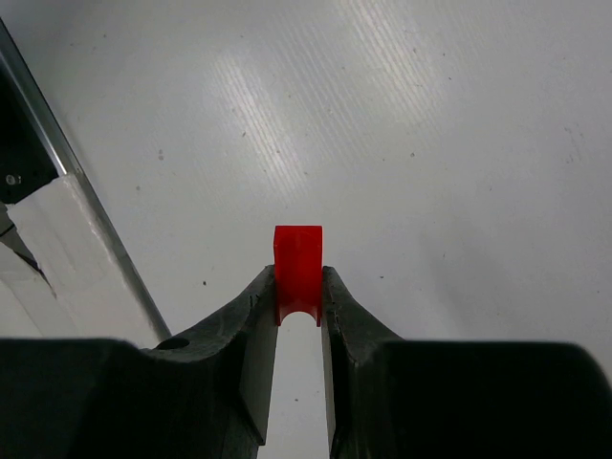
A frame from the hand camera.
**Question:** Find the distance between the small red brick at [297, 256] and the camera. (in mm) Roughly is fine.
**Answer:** 125 mm

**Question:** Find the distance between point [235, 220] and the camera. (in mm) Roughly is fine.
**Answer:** 336 mm

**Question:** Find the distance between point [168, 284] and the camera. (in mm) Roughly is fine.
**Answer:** 362 mm

